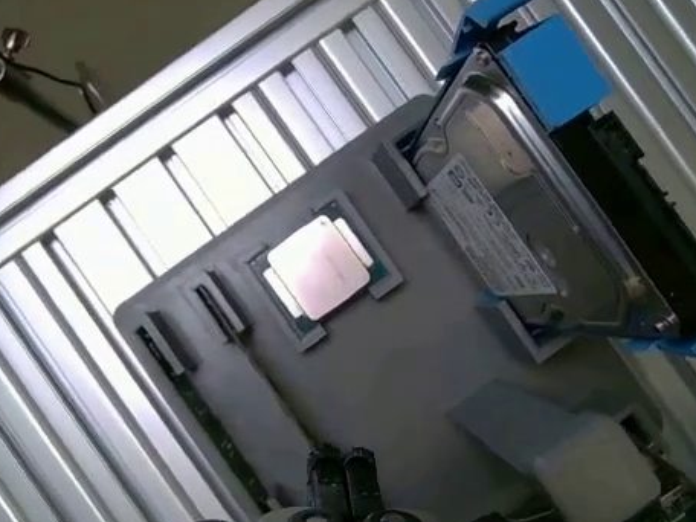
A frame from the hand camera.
> camera to the ram stick @ 214,422 distance pls
(A) 18.2 inches
(B) 11.6 inches
(B)
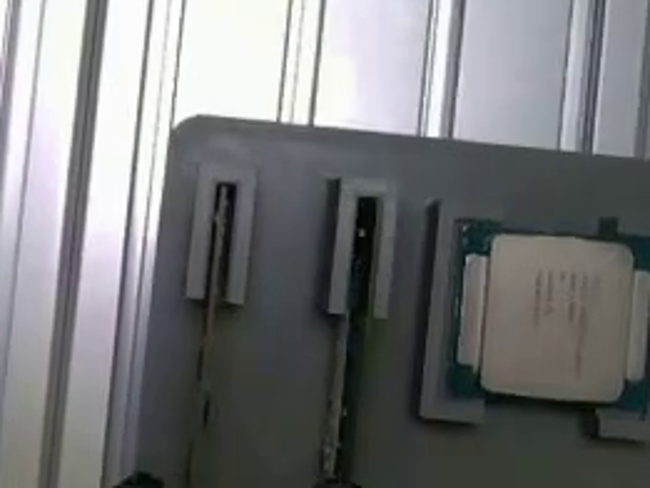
> camera to the square silver processor chip @ 556,317 distance pls
(A) 18.9 inches
(B) 10.5 inches
(C) 61.1 inches
(D) 34.0 inches
(B)
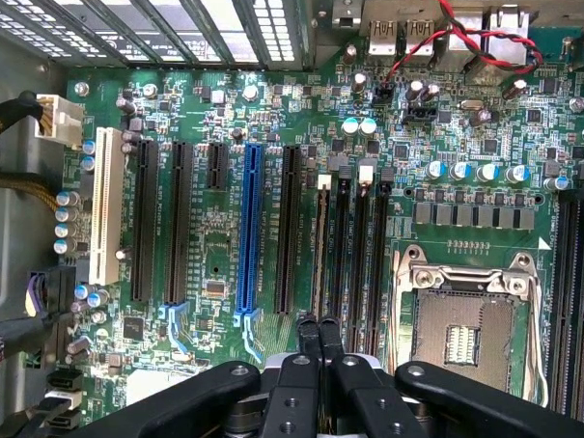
> camera to the motherboard @ 221,132 distance pls
(A) 88.3 inches
(B) 40.3 inches
(C) 18.4 inches
(D) 8.4 inches
(D)
